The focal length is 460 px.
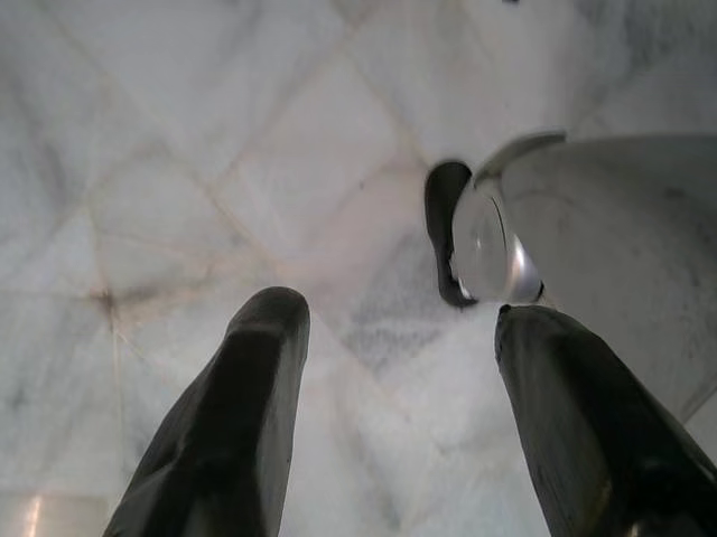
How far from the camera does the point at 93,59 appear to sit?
60.1 cm

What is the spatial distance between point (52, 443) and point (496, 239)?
76.4 centimetres

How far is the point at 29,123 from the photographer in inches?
24.44

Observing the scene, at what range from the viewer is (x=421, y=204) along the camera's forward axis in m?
0.610

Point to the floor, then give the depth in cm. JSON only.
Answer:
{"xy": [202, 168], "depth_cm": 61.7}

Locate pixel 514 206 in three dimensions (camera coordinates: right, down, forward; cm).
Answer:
(8.2, -3.6, 25.2)

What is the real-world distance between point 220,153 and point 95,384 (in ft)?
1.293

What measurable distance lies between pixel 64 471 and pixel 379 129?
705 mm

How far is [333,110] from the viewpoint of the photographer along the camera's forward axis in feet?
1.948

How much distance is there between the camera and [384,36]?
577 millimetres

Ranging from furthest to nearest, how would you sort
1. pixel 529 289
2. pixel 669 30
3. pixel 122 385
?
pixel 122 385 > pixel 669 30 > pixel 529 289

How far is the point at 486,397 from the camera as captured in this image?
645 millimetres

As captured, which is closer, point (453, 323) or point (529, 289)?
point (529, 289)

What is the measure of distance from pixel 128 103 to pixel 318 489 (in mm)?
612

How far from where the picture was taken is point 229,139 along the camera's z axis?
0.609m

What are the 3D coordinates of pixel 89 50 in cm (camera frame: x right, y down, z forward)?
(-37.1, -29.5, 59.9)

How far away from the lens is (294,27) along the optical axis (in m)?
0.581

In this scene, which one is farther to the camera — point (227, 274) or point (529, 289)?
point (227, 274)
